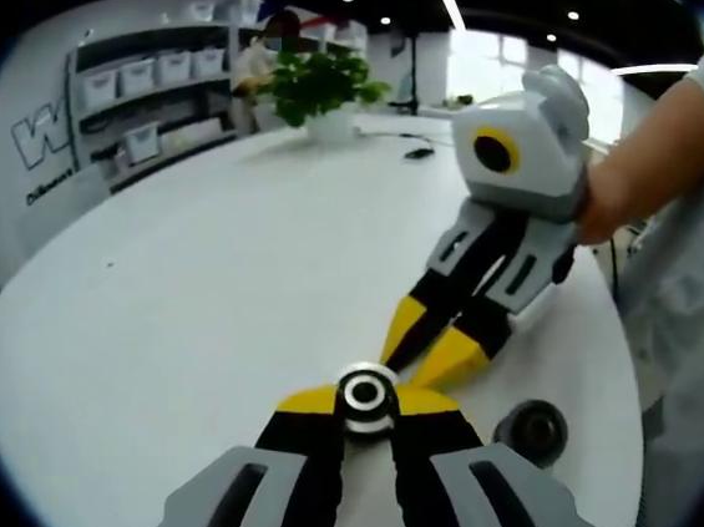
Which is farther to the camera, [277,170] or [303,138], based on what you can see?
[303,138]

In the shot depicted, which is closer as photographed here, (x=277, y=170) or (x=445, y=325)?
(x=445, y=325)

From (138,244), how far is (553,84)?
18.70 inches

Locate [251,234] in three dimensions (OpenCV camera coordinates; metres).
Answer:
(-0.119, -0.034, 0.297)

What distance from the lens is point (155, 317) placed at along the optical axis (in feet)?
0.617

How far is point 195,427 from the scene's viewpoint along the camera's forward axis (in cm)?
11.5

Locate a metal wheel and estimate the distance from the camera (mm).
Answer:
[368,386], 128 mm

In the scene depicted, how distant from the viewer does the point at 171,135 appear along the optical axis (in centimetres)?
168.0

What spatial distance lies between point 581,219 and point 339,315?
0.177 m

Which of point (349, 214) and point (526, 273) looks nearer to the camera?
point (526, 273)

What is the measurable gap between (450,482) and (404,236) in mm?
252

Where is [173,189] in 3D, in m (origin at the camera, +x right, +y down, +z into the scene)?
(-0.421, -0.172, 0.506)

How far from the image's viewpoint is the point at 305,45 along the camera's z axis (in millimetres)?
2497

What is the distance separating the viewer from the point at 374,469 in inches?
4.03

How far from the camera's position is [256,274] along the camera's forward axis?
0.768 ft

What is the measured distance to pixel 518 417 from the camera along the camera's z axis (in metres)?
0.097

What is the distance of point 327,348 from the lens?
0.168m
